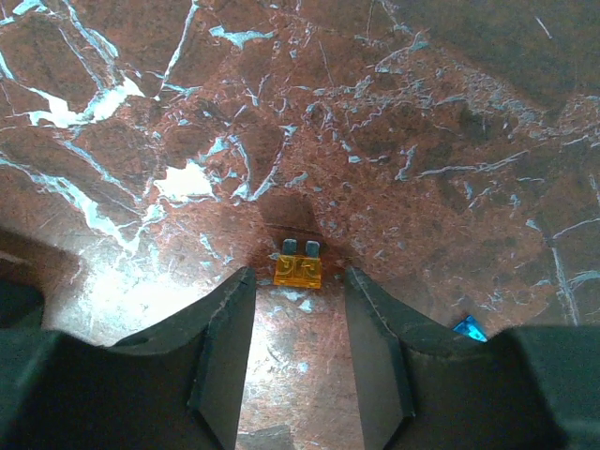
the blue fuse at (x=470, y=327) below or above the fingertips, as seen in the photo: below
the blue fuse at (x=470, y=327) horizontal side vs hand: right
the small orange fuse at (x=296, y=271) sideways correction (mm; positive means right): +3
